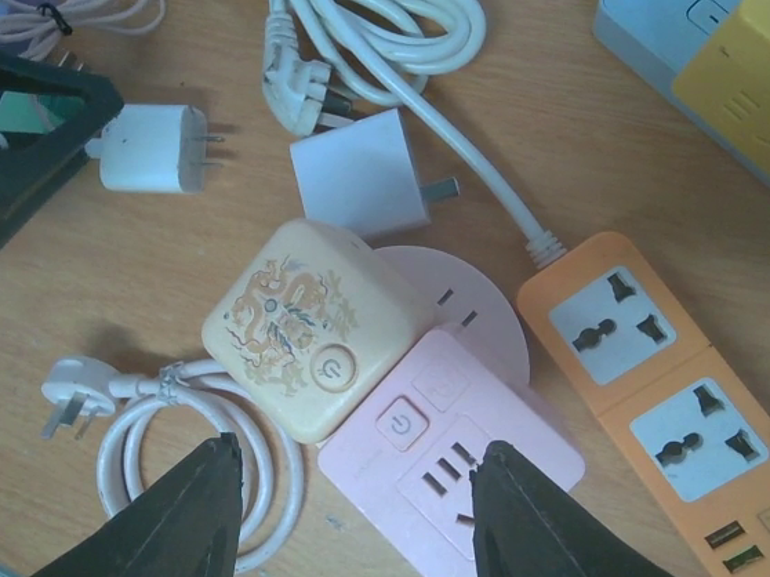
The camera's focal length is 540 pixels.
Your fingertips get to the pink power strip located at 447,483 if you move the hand 0.03 metres to the right, 0.05 metres down and 0.04 metres forward.
